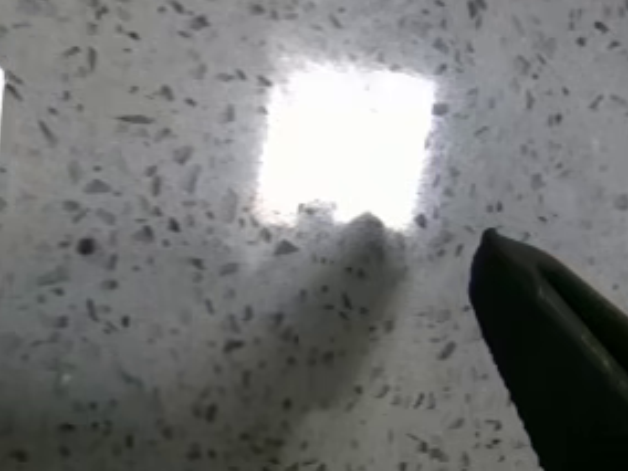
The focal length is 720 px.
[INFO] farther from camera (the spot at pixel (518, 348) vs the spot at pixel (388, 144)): The spot at pixel (388, 144)
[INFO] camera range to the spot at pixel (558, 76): 0.16 meters
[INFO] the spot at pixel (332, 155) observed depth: 0.15 meters
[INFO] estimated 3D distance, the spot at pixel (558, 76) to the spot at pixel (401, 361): 0.07 meters
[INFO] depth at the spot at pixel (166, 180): 0.13 meters
